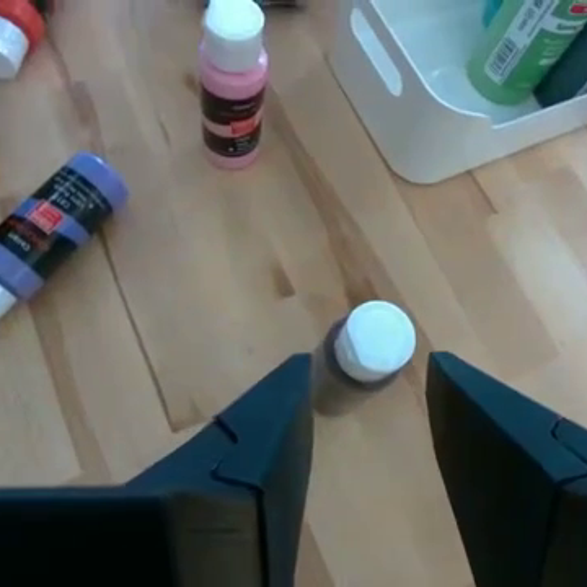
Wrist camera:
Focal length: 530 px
| depth order the pink bottle at 233,59 vs the white cap at 375,341 - farther | the pink bottle |
| est. distance the white cap at 375,341 to the pink bottle at 233,59 | 14.6 cm |
| the white cap at 375,341 width, estimated | 2.6 cm |
